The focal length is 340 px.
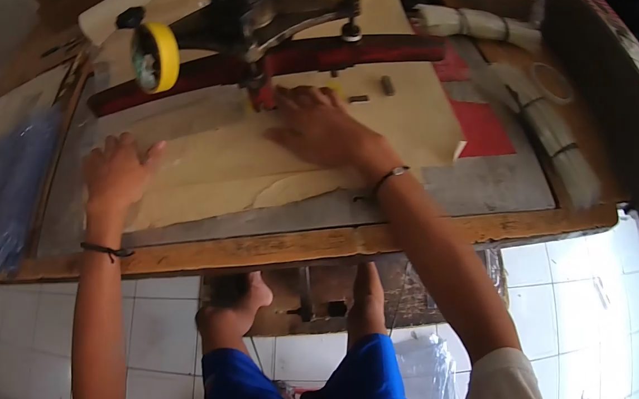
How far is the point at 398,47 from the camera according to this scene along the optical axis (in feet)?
1.344

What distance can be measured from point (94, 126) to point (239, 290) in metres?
0.831

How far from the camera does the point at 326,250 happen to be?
0.372 meters

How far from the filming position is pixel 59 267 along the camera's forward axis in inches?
14.30

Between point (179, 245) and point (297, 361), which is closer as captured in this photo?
point (179, 245)

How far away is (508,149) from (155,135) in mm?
495

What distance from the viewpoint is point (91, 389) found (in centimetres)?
26.0

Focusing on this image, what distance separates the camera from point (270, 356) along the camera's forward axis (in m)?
1.086

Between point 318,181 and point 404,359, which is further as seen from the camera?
point 404,359

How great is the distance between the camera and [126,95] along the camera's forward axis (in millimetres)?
378

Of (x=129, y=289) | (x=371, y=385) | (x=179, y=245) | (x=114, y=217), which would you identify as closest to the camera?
(x=114, y=217)

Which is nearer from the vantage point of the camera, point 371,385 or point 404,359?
point 371,385

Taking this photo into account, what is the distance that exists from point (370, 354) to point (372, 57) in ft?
1.694

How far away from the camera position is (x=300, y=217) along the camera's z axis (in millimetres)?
390

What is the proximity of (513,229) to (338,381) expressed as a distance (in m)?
0.438

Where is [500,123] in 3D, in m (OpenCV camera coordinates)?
(0.269, -0.115, 0.444)

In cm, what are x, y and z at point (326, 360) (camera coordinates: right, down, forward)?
(4.3, 55.4, 110.4)

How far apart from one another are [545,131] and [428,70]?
19.8 cm

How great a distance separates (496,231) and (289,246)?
0.830 ft

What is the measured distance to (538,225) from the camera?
15.01 inches

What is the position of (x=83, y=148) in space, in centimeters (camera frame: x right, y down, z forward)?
(-37.2, -9.6, 45.6)

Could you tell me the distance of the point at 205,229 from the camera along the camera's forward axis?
0.384 m

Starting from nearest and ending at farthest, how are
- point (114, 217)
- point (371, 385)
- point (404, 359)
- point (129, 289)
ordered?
point (114, 217), point (371, 385), point (404, 359), point (129, 289)
